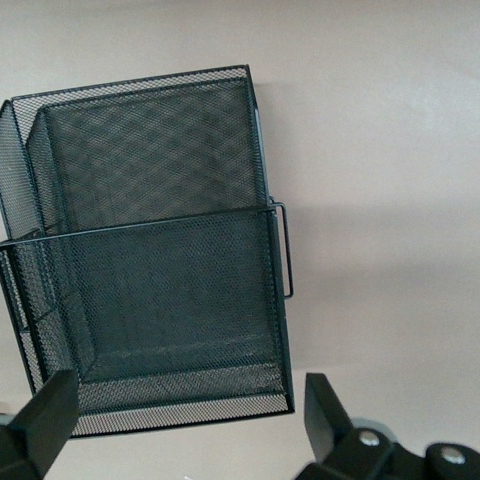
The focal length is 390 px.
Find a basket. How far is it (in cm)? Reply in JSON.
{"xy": [139, 260], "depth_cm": 48.2}
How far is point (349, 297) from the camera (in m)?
0.499
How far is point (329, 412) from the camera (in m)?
0.118
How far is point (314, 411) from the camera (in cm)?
13.2
